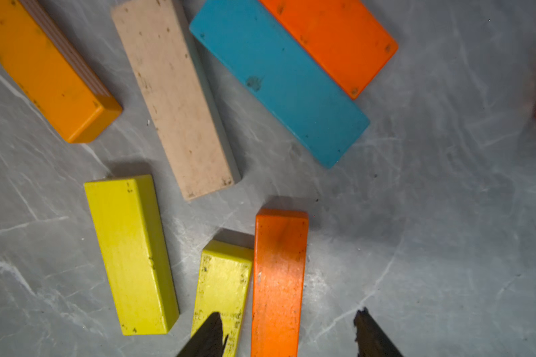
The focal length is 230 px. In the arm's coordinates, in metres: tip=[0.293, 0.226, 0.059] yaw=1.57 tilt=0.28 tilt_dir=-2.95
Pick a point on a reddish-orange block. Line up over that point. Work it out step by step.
Reddish-orange block: at (277, 285)
Where the gripper would land: (294, 281)
Offset right in the image: about -0.010 m
Offset up in the image: about -0.003 m
Image right, in the arm's axes = (cos(yaw), sin(yaw)) = (cos(1.57), sin(1.57)) = (0.001, 1.000)
Image up, in the arm's axes = (-sin(yaw), cos(yaw)) = (-1.000, 0.001)
Move = offset right * image right + offset up * image up = -0.010 * (0.001, 1.000) + (-0.003) * (-1.000, 0.001) = (0.003, -0.010) m
New position = tip + move = (0.293, 0.226) + (0.003, -0.010) = (0.296, 0.216) m
Length of the move = sqrt(0.003^2 + (-0.010)^2) = 0.010 m
Lined up before moving (within 0.02 m)? 0.010 < 0.02, so yes
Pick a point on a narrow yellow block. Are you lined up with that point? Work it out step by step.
Narrow yellow block: at (224, 275)
Where the gripper would land: (294, 281)
Offset right in the image: about -0.040 m
Offset up in the image: about 0.002 m
Image right, in the arm's axes = (cos(yaw), sin(yaw)) = (cos(1.57), sin(1.57)) = (0.001, 1.000)
Image up, in the arm's axes = (-sin(yaw), cos(yaw)) = (-1.000, 0.001)
Move = offset right * image right + offset up * image up = -0.040 * (0.001, 1.000) + 0.002 * (-1.000, 0.001) = (-0.002, -0.040) m
New position = tip + move = (0.293, 0.226) + (-0.002, -0.040) = (0.291, 0.186) m
Length of the move = sqrt((-0.002)^2 + (-0.040)^2) = 0.040 m
Lined up (within 0.02 m)? 0.040 >= 0.02, so no
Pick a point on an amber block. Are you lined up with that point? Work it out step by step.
Amber block: at (44, 66)
Where the gripper would land: (294, 281)
Offset right in the image: about -0.126 m
Offset up in the image: about 0.106 m
Image right, in the arm's axes = (cos(yaw), sin(yaw)) = (cos(1.57), sin(1.57)) = (0.001, 1.000)
Image up, in the arm's axes = (-sin(yaw), cos(yaw)) = (-1.000, 0.001)
Move = offset right * image right + offset up * image up = -0.126 * (0.001, 1.000) + 0.106 * (-1.000, 0.001) = (-0.106, -0.126) m
New position = tip + move = (0.293, 0.226) + (-0.106, -0.126) = (0.187, 0.100) m
Length of the move = sqrt((-0.106)^2 + (-0.126)^2) = 0.165 m
Lined up (within 0.02 m)? 0.165 >= 0.02, so no
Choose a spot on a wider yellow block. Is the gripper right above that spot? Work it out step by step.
Wider yellow block: at (131, 253)
Where the gripper would land: (294, 281)
Offset right in the image: about -0.093 m
Offset up in the image: about 0.013 m
Image right, in the arm's axes = (cos(yaw), sin(yaw)) = (cos(1.57), sin(1.57)) = (0.001, 1.000)
Image up, in the arm's axes = (-sin(yaw), cos(yaw)) = (-1.000, 0.001)
Move = offset right * image right + offset up * image up = -0.093 * (0.001, 1.000) + 0.013 * (-1.000, 0.001) = (-0.013, -0.093) m
New position = tip + move = (0.293, 0.226) + (-0.013, -0.093) = (0.280, 0.133) m
Length of the move = sqrt((-0.013)^2 + (-0.093)^2) = 0.094 m
Lined up (within 0.02 m)? 0.094 >= 0.02, so no
